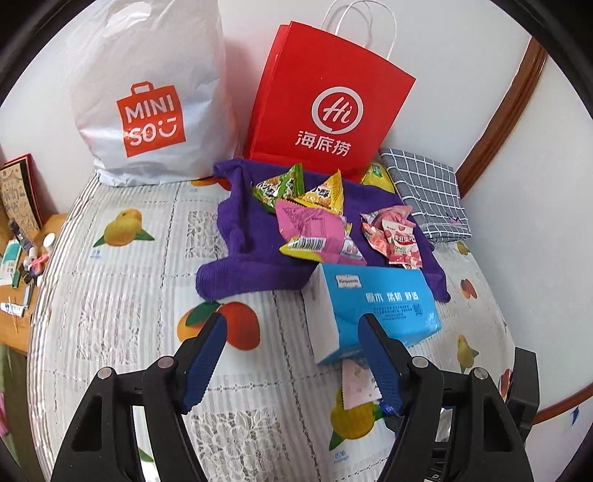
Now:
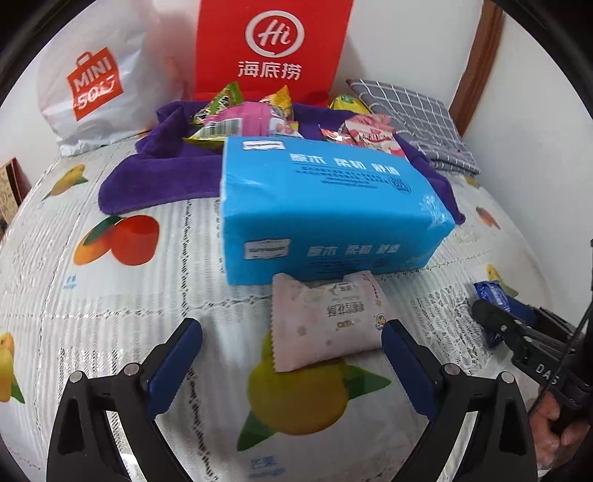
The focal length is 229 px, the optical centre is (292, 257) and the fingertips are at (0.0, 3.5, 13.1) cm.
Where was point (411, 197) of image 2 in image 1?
[422, 318]
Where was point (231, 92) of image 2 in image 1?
[296, 175]
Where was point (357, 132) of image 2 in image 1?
[390, 233]
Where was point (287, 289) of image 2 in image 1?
[351, 369]
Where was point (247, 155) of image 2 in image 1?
[341, 293]
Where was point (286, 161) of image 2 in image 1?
[364, 301]
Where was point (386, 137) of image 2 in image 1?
[409, 239]
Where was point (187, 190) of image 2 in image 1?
[275, 286]
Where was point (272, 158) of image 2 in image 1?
[355, 298]
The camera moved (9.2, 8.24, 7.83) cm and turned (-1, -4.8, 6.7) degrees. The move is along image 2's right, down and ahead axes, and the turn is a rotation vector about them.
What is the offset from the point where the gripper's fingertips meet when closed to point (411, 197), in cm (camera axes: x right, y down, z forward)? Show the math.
Match in image 1: (422, 318)
Lens distortion: too large to triangulate
Depth ≈ 12.6 cm
Right of the camera ≈ 7.5 cm
Down from the camera ≈ -3.8 cm
From the fingertips = (right, down, depth) - fingertips = (7.5, -3.8, 12.6) - (0.0, 3.5, 13.1) = (7.5, -7.3, -0.5) cm
Between the fingers? no
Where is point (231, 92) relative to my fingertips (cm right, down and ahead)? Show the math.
Match in image 1: (296, 175)
Lens distortion: too large to triangulate
Depth ≈ 22.2 cm
Right of the camera ≈ -7.5 cm
Down from the camera ≈ -20.5 cm
From the fingertips = (right, down, depth) - fingertips = (-7.5, -20.5, 22.2) - (0.0, 3.5, 13.1) = (-7.5, -24.0, 9.1) cm
Between the fingers? no
